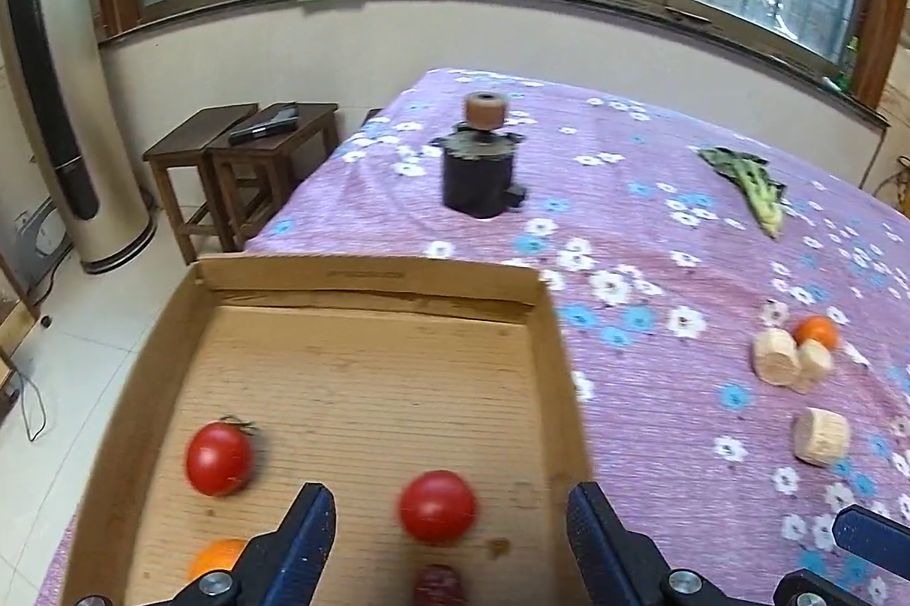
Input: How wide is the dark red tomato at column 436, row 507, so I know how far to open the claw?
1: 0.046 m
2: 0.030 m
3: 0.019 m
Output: 2
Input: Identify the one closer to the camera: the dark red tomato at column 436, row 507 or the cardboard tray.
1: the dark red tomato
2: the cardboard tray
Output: 1
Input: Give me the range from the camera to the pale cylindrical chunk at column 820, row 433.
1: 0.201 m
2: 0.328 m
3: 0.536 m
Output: 1
